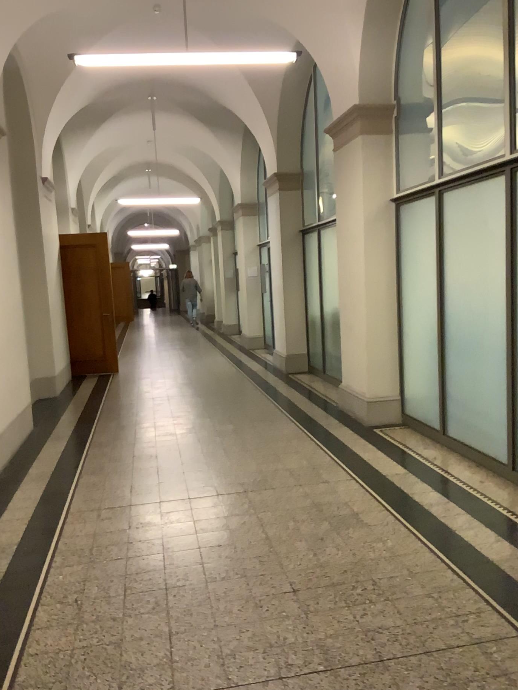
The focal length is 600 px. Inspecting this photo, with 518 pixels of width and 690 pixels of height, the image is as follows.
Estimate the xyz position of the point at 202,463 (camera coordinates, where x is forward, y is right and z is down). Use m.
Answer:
(4.84, -0.45, 0.95)

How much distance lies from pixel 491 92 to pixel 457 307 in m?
1.60

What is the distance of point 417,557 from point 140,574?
4.74 ft

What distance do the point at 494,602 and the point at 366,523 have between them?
102cm

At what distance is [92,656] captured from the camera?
97.3 inches

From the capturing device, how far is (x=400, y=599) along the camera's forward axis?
9.08 ft

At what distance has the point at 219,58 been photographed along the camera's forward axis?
160 inches

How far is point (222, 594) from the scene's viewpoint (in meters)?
2.89

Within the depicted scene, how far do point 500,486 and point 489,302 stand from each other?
4.29ft

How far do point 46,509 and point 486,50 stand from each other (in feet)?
13.9

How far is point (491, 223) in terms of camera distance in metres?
4.26

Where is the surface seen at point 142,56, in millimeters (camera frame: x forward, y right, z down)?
(3981, -764, -1906)

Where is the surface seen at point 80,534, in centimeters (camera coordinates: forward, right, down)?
(363, -107, 114)

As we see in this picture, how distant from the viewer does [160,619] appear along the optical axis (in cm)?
271

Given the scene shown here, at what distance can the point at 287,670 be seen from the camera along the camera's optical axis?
2.32 m

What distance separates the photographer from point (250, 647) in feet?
8.12

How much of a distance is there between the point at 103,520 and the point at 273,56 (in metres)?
3.31

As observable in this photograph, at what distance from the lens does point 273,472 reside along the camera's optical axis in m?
4.62
